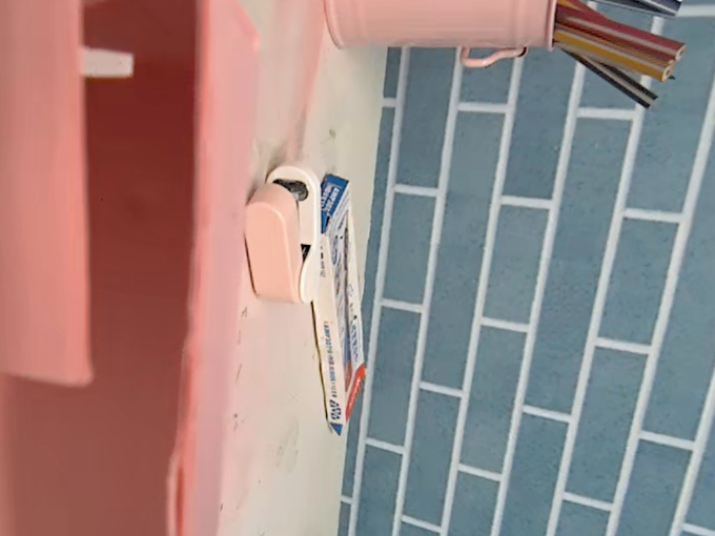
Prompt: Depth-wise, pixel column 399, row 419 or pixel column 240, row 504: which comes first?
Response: pixel column 240, row 504

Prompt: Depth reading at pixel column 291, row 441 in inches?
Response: approximately 19.2 in

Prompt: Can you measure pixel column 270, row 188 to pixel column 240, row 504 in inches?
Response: approximately 7.0 in

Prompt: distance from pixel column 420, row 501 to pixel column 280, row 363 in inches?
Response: approximately 11.8 in

